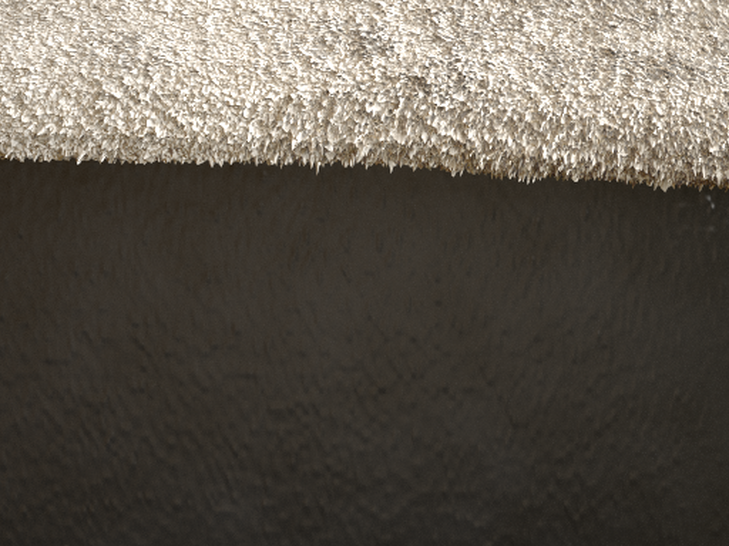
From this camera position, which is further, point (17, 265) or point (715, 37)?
point (17, 265)

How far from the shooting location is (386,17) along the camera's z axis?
0.98ft

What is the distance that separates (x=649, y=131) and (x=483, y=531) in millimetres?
147

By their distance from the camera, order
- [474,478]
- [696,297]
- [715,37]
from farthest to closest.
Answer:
[474,478], [696,297], [715,37]

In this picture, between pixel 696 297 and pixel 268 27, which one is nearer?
pixel 268 27

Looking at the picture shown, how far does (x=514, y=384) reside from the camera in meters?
0.37

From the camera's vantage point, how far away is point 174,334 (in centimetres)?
37

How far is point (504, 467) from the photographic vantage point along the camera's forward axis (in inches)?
15.0

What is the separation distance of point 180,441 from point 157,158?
0.10 metres

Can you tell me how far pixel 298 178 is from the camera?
0.35 m

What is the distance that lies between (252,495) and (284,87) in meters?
0.14

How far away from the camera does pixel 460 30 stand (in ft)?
0.98

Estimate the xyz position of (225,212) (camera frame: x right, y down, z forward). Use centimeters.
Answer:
(-4, -2, 35)

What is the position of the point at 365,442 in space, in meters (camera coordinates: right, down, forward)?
(0.00, 0.05, 0.38)

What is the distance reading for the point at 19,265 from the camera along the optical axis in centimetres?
36

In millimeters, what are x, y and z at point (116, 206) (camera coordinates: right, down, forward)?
(-68, -19, 354)

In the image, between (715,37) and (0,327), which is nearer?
(715,37)

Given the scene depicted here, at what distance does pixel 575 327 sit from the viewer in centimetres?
36

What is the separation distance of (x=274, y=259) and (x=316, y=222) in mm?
16

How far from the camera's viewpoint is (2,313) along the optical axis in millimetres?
371

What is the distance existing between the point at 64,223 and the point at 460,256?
0.11m

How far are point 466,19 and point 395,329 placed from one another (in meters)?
0.10

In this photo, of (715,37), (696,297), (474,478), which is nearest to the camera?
(715,37)
